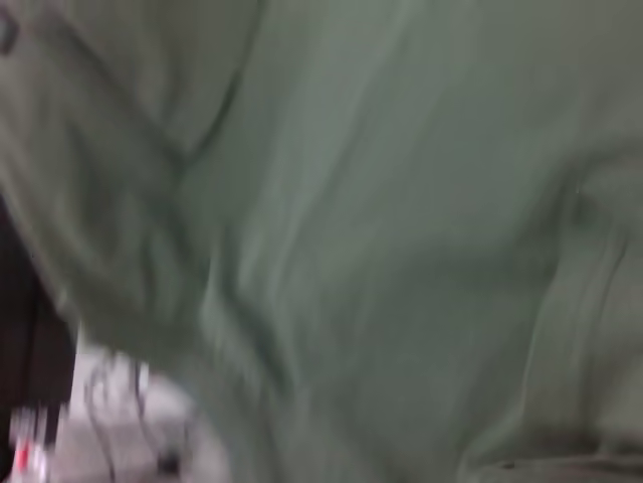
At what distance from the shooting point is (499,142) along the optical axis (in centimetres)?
25.4

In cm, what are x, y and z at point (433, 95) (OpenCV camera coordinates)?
(4.7, -6.6, 27.2)

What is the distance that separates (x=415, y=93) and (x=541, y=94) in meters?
0.06

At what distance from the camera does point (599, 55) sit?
0.23m

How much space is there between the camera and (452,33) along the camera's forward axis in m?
0.27

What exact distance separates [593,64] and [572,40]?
13 millimetres

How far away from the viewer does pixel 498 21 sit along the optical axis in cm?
25.2

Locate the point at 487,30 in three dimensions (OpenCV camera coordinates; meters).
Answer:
(0.067, -0.088, 0.255)

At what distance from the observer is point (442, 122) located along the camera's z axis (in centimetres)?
27.0

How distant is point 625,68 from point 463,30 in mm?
70

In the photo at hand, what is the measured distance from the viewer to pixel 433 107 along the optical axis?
0.27m

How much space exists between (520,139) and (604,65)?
4.0 cm

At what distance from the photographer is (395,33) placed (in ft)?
0.94

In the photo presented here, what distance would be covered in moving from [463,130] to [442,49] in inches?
1.47

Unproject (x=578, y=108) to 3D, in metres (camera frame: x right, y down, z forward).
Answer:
(0.095, -0.051, 0.232)

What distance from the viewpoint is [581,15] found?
231 millimetres

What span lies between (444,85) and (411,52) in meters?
0.03

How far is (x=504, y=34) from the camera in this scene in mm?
250
